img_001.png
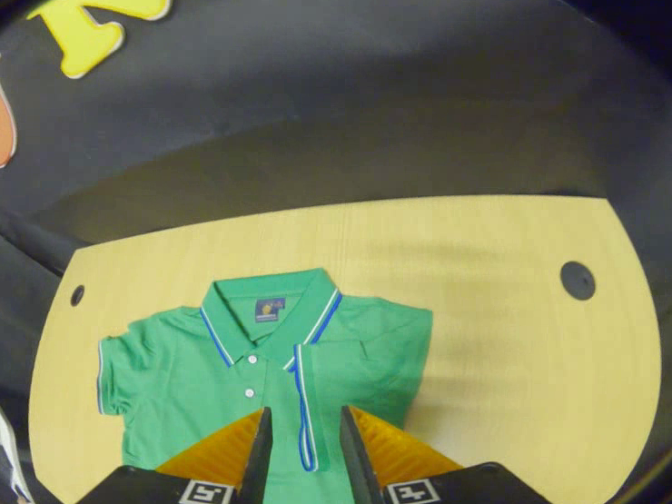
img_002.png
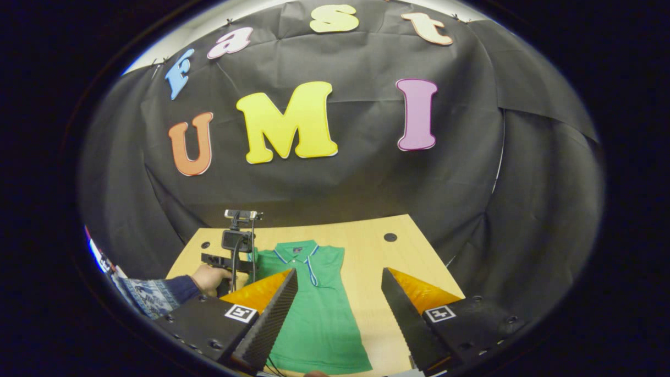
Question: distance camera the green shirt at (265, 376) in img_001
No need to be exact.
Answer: It's roughly 27cm from the lens.

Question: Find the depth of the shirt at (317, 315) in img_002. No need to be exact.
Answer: Depth: 36cm.

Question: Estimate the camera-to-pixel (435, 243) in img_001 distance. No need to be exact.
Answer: 34cm, roughly.

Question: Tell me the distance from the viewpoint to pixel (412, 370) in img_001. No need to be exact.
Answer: I'd estimate 25cm.

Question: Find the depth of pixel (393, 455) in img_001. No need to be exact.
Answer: Somewhere near 8cm.

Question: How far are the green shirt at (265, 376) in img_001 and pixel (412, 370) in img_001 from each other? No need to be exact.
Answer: The distance is about 15cm.

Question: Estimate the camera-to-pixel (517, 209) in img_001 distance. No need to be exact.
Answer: Around 35cm.

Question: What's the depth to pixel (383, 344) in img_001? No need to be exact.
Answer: 27cm, roughly.

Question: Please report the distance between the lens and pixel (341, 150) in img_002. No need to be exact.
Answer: Roughly 62cm from the viewpoint.

